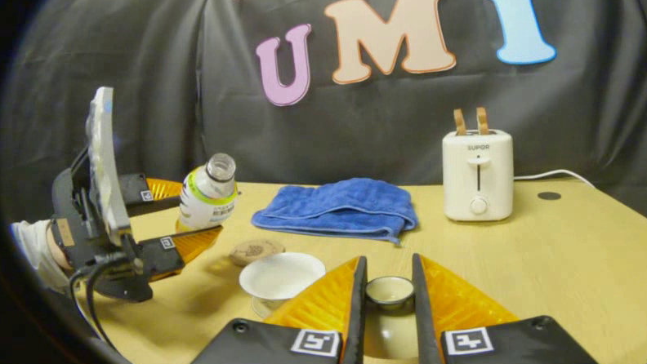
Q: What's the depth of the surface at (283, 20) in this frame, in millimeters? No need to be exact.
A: 863 millimeters
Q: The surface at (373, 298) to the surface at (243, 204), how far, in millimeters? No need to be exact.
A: 676 millimeters
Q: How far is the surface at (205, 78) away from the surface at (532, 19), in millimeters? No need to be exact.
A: 1358 millimeters
